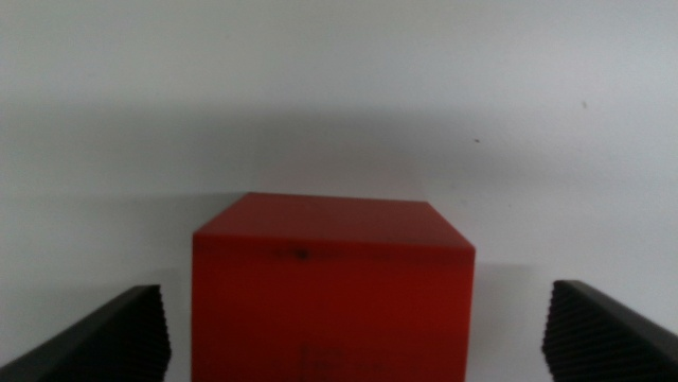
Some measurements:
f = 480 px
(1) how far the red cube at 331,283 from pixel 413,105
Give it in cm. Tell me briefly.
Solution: Roughly 6.6 centimeters.
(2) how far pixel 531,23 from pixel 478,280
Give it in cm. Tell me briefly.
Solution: Roughly 7.4 centimeters.
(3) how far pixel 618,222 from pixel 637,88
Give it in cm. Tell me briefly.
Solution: Roughly 3.8 centimeters.
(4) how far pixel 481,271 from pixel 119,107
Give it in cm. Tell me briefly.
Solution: Roughly 11.7 centimeters.
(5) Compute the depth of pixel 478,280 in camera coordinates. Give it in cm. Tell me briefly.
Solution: About 14.3 centimeters from the camera.
